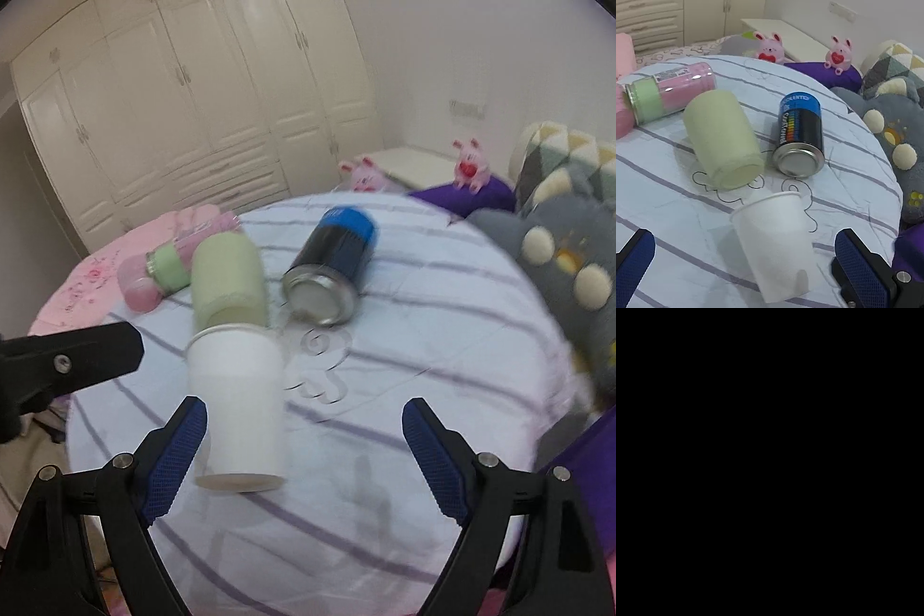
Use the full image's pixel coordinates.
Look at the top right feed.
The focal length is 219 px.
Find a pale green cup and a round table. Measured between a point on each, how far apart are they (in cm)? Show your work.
Pale green cup: at (722, 140), depth: about 22.2 cm
Round table: at (634, 203), depth: about 22.6 cm
Offset across the image: about 12.4 cm
Depth offset = 22.6 - 22.2 = 0.4 cm
Straight-line distance = sqrt(offset across the image^2 + depth offset^2) = sqrt(12.4^2 + 0.4^2) = 12.4 cm
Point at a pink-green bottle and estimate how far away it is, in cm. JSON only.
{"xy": [652, 96], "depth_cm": 26.8}
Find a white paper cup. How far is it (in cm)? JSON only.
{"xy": [775, 246], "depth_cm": 16.2}
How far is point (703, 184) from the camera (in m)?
0.254
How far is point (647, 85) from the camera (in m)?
0.266
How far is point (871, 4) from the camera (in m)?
0.795
